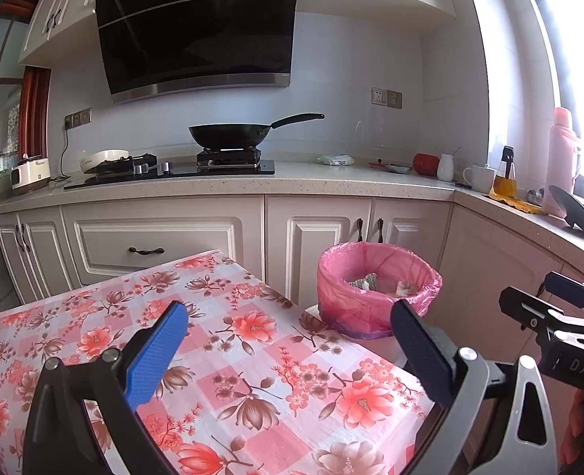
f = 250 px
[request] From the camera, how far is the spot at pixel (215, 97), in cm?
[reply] Estimated at 100.0 cm.
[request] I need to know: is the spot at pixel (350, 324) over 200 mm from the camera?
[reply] yes
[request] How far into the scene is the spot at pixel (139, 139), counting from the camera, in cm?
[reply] That's 102.6 cm.
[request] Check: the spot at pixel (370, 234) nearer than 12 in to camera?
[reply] no
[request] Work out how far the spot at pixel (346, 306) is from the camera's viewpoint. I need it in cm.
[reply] It's roughly 38.6 cm from the lens.
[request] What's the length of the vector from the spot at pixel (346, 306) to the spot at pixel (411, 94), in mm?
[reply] Roughly 1232 mm in a straight line.
